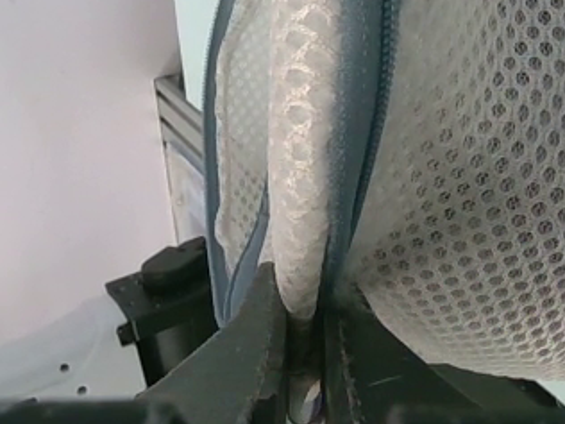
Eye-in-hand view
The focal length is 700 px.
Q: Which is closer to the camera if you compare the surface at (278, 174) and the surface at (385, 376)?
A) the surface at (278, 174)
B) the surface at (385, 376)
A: B
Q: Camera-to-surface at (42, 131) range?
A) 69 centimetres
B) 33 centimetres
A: A
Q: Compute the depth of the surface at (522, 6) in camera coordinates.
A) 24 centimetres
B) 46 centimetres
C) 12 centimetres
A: C
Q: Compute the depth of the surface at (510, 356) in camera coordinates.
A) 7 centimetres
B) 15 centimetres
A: B
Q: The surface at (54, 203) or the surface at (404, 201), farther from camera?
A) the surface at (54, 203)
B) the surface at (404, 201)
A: A
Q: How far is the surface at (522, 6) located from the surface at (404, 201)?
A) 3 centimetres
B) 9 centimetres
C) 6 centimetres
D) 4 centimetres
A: D
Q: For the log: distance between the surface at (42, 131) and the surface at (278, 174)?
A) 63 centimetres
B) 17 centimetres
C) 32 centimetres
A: A
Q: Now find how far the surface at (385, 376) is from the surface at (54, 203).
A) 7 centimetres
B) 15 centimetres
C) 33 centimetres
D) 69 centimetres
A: D
